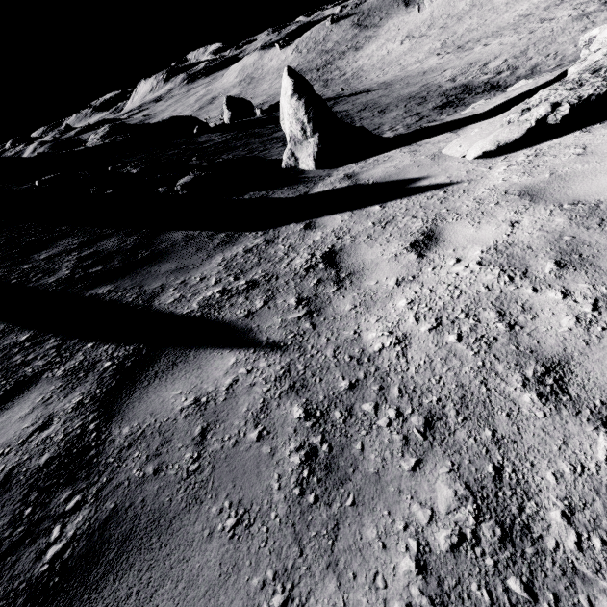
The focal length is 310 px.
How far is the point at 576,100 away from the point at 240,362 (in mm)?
5540

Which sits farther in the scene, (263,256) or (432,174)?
(432,174)

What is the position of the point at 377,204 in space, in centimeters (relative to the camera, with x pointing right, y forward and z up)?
(111, 462, 149)

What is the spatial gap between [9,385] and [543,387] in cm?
394

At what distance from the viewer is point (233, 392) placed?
6.97ft

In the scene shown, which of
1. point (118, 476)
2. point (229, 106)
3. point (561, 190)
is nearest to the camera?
point (118, 476)

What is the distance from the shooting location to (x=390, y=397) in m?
1.88

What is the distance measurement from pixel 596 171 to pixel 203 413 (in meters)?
4.15

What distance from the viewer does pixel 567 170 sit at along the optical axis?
10.8ft

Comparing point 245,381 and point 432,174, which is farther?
point 432,174

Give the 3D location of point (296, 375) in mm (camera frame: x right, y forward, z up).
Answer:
(-47, 2157, -505)

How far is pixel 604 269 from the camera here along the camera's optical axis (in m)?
2.02

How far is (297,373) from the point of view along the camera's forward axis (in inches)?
85.4

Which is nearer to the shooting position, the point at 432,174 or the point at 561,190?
the point at 561,190

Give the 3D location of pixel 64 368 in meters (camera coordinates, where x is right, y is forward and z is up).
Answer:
(-2.11, 2.73, -0.58)

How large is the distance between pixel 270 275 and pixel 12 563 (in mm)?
2866

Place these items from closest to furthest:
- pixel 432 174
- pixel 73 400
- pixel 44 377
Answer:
pixel 73 400 → pixel 44 377 → pixel 432 174

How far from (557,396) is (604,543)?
62cm

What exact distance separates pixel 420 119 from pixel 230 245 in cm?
1310

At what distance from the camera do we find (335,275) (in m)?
3.27

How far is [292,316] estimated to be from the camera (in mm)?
2800

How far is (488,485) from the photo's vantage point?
1392 mm

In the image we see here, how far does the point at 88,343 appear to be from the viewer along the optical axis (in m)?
3.03
